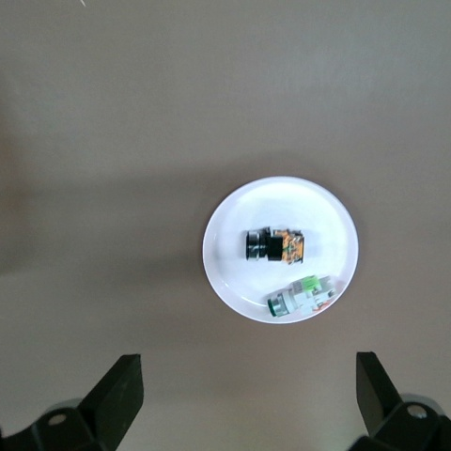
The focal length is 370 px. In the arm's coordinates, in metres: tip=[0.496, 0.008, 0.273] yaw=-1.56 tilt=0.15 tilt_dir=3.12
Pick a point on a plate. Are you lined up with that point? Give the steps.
Plate: at (275, 202)
Spot straight below the gripper: (261, 215)
Offset right in the picture ≈ 0.016 m
Offset up in the picture ≈ 0.016 m
Picture right, in the arm's axes = (cos(yaw), sin(yaw)) = (cos(-1.56), sin(-1.56)) = (0.011, -1.000)
Picture up, in the arm's axes = (-sin(yaw), cos(yaw)) = (1.000, 0.011)
Move = offset right * picture right + offset up * picture up = 0.016 * (0.011, -1.000) + 0.016 * (1.000, 0.011) = (0.016, -0.016) m
New position = tip + move = (0.496, 0.008) + (0.016, -0.016) = (0.512, -0.008) m
Length of the move = sqrt(0.016^2 + (-0.016)^2) = 0.023 m
Lined up (within 0.02 m)? 0.023 >= 0.02, so no
